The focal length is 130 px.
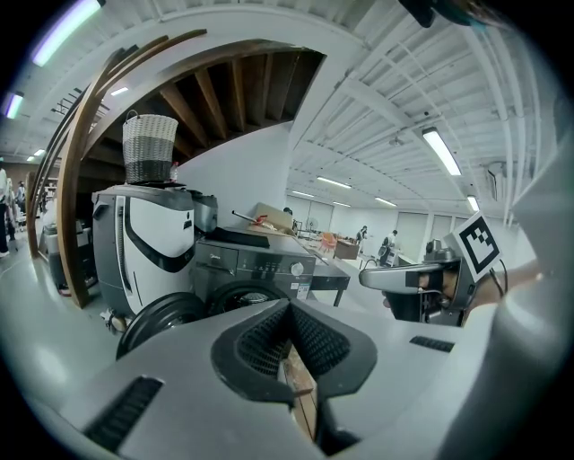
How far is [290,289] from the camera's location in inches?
26.42

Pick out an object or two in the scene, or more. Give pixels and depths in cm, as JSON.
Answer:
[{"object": "machine", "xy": [256, 266], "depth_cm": 61.3}]

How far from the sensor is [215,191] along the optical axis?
176.8 cm

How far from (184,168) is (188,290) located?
1.69 m

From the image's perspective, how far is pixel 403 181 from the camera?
2995 millimetres

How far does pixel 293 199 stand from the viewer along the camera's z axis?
18.335 feet

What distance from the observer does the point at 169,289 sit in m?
0.66

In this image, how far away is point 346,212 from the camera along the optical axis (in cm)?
576.8

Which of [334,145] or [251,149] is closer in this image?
[251,149]

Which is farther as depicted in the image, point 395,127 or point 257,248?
point 395,127

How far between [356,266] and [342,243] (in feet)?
6.80

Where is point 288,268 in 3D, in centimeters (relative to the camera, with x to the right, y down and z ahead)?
(0.6, 17.4, 65.2)

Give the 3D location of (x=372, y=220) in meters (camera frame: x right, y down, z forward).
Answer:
(3.795, -0.539, 5.436)

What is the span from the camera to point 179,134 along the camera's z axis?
3.712 ft

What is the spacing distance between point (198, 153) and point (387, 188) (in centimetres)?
503.2

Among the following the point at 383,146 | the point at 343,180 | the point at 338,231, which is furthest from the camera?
the point at 338,231

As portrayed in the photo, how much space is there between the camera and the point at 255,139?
1767mm

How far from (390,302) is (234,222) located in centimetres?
201.9
